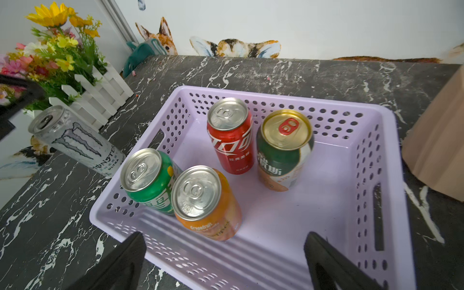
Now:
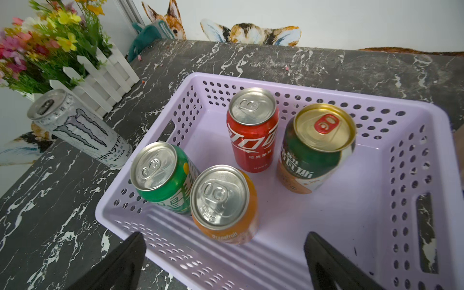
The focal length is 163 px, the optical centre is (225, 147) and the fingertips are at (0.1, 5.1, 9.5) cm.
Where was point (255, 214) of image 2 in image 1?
[229, 207]
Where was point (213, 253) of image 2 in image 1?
[200, 250]
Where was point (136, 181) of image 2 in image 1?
[125, 183]
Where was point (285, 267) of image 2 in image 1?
[265, 259]
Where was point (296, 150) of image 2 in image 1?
[265, 150]
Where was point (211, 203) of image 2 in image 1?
[189, 199]
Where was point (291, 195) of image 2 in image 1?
[270, 193]
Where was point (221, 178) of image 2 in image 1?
[198, 177]
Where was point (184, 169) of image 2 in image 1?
[168, 171]
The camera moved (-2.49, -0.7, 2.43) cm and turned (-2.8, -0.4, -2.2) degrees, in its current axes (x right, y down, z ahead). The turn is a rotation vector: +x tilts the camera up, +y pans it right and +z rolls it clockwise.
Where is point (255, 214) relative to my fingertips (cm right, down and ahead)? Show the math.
Same point in image 1: (229, 207)
Lens distortion: small
Without the rotation = (229, 207) rotated by (2.8, 0.4, 2.2) degrees = (228, 198)
Parallax in x = 228 - 255 = -27 px
Pixels from centre = 228 - 225 = 3 px
Depth = (focal length · move right - pixels from centre · move ahead) / parallax = (163 · (-2.49) - 3 · 2.43) / (-27) = (-405.87 - 7.29) / (-27) = -413.16 / (-27) = 15.3 cm
Right of the camera ≈ 2.9 cm
Down from the camera ≈ 5.9 cm
From the fingertips = (right, down, depth) - fingertips = (2.9, 5.9, 15.3) - (0.1, 5.1, 9.5) = (2.8, 0.8, 5.8) cm
If I closed now, would that point be between the fingertips? no
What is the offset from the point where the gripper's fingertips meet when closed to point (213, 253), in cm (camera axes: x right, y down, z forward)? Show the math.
Same point in image 1: (200, 250)
Lens distortion: small
Without the rotation = (200, 250) rotated by (2.8, 0.4, 2.2) degrees = (198, 238)
Parallax in x = 198 - 213 = -15 px
Pixels from centre = 198 - 225 = -27 px
Depth = (focal length · move right - pixels from centre · move ahead) / parallax = (163 · (-2.49) - (-27) · 2.43) / (-15) = (-405.87 - (-65.61)) / (-15) = -340.26 / (-15) = 22.7 cm
Right of the camera ≈ -1.5 cm
Down from the camera ≈ 13.8 cm
From the fingertips = (right, down, depth) - fingertips = (-1.5, 13.8, 22.7) - (0.1, 5.1, 9.5) = (-1.6, 8.7, 13.2) cm
If I closed now, would that point be between the fingertips? no
